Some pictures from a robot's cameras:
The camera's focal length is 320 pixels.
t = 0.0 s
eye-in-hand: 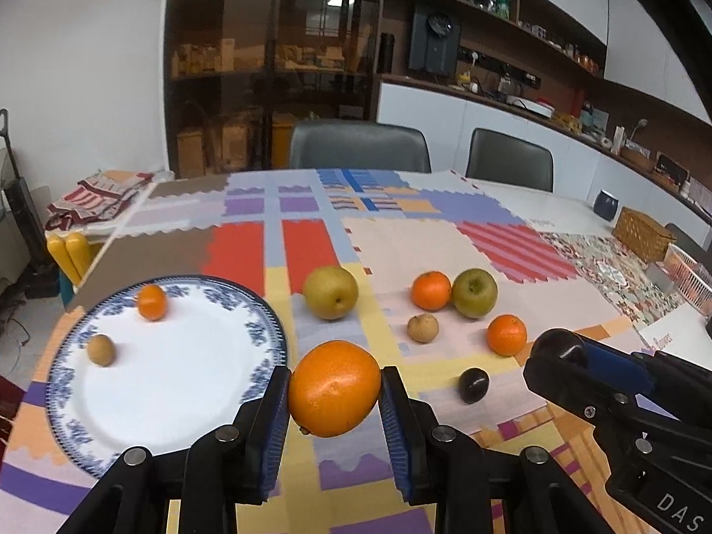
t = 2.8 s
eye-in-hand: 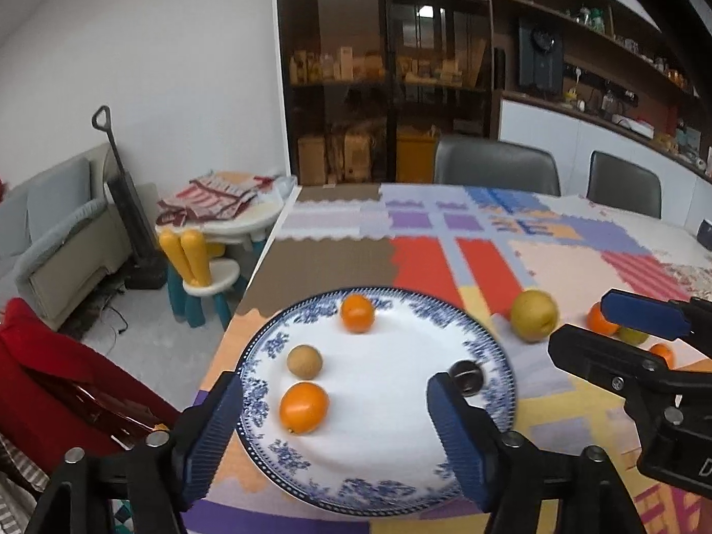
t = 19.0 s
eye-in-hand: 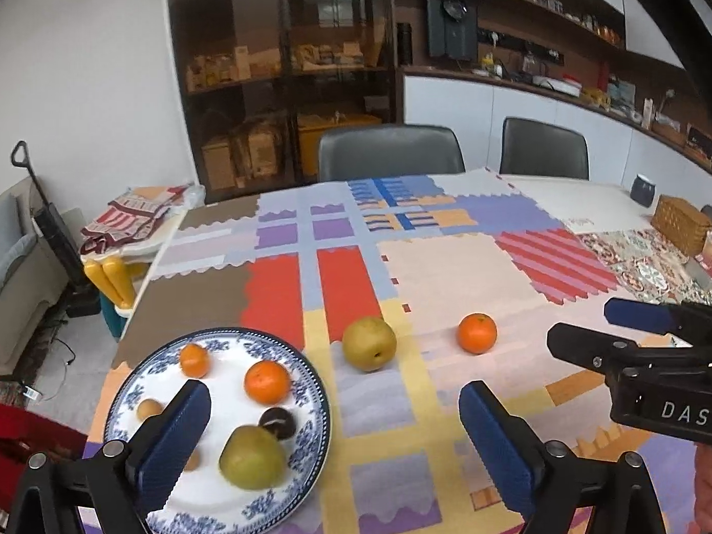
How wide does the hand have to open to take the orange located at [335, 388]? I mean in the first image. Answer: roughly 1.3 in
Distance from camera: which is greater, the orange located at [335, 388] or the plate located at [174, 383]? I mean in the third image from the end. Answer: the plate
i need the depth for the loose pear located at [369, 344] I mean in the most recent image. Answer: roughly 10.4 in
